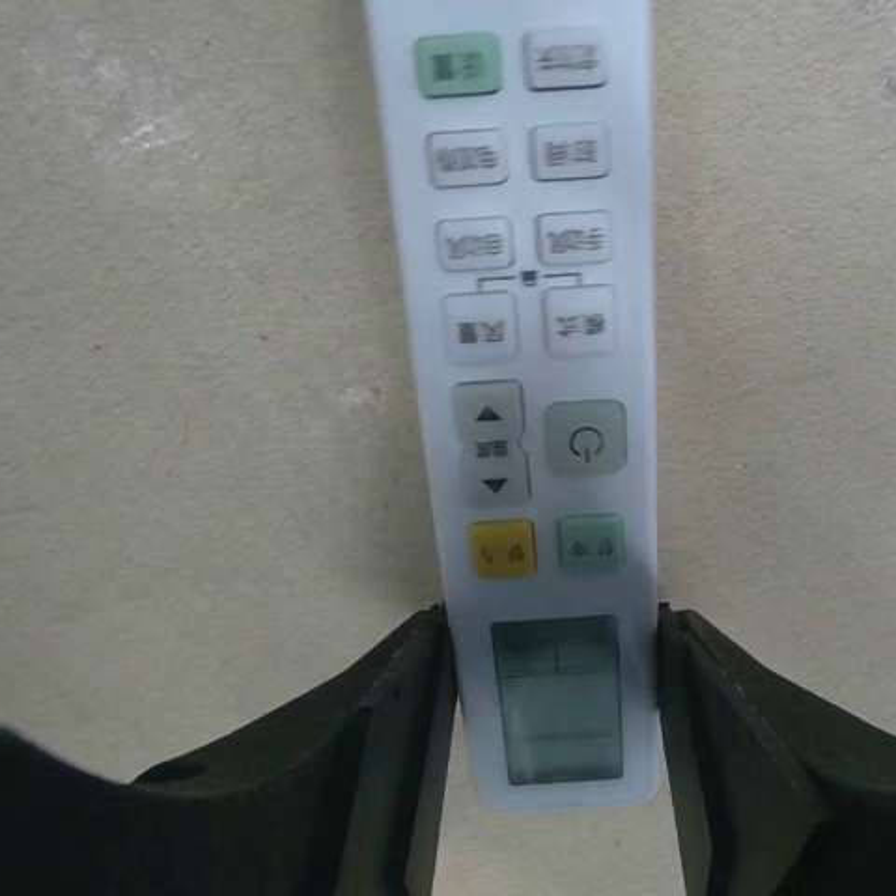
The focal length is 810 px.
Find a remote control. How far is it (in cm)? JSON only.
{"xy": [510, 83], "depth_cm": 10.0}
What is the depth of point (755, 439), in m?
0.145
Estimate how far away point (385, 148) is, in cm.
10.2
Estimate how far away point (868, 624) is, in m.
0.162
